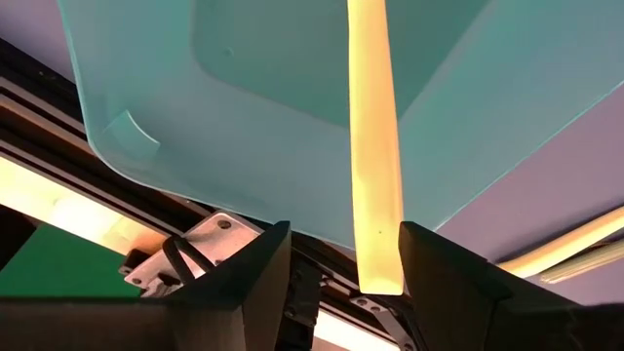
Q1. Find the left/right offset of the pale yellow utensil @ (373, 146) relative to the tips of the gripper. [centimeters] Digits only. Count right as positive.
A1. +1.0

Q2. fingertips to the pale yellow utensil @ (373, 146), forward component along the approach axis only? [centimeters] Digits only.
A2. 1.1

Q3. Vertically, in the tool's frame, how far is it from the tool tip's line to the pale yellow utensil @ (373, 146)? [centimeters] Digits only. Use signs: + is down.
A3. -2.8

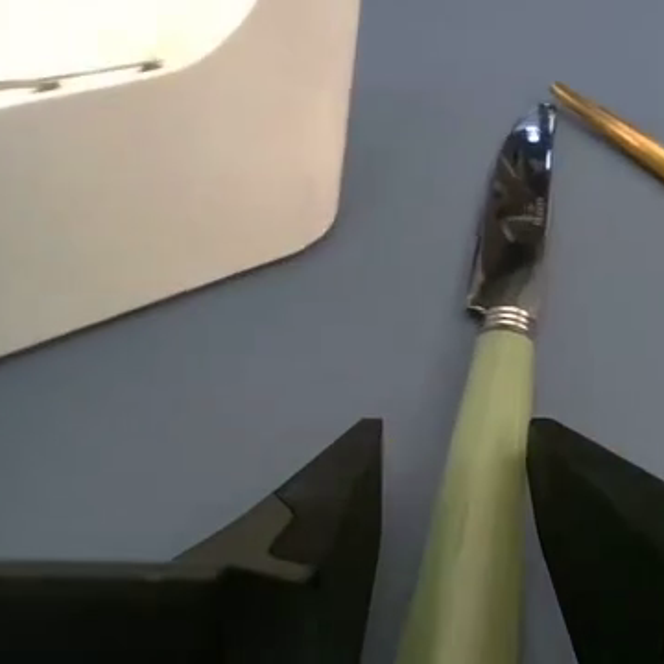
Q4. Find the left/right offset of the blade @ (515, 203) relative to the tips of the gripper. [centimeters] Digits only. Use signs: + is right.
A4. +2.3

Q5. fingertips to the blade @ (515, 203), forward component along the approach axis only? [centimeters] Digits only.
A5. 7.7

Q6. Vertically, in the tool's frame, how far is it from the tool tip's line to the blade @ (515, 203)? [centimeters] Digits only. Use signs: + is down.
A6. -3.3

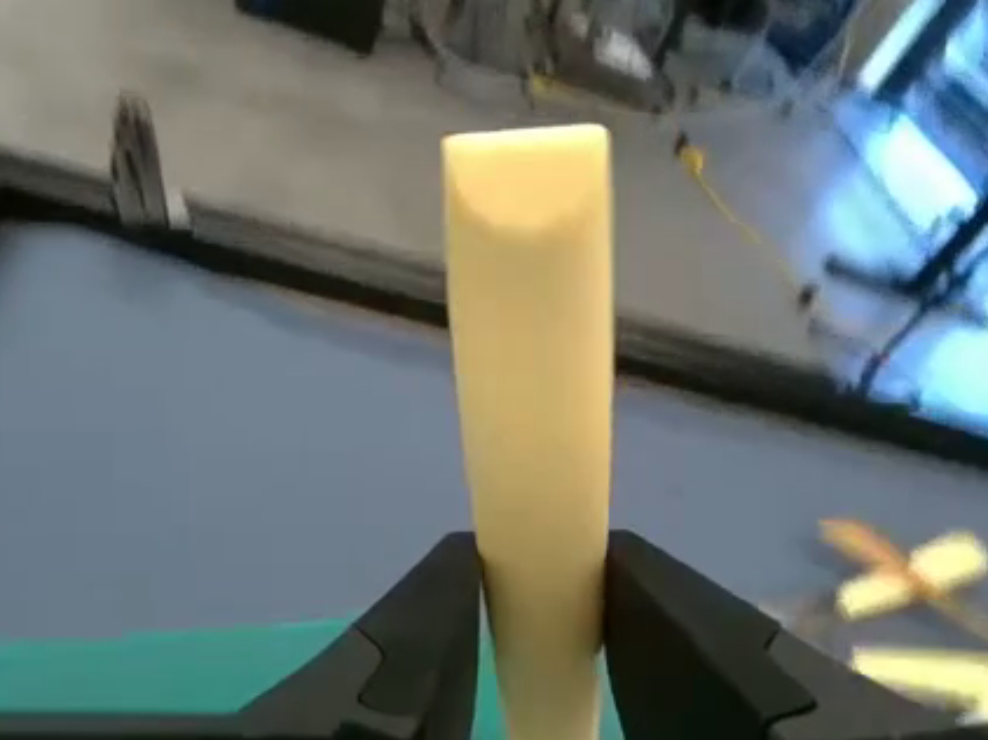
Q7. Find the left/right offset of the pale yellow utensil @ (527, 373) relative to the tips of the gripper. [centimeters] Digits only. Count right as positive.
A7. -0.3

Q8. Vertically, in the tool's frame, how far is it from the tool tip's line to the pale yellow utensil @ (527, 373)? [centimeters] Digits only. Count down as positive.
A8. -3.2

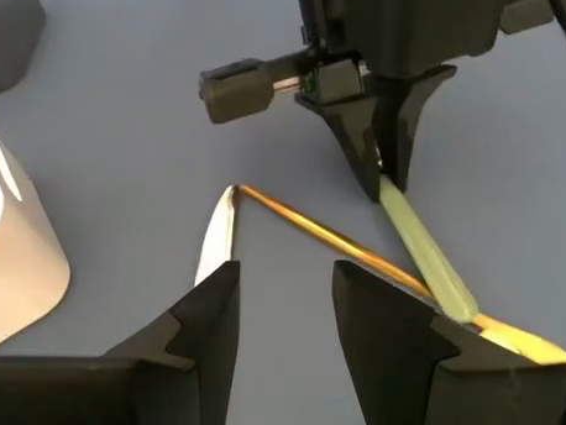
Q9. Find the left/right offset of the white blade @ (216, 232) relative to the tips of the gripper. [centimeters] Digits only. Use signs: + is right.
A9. -3.0

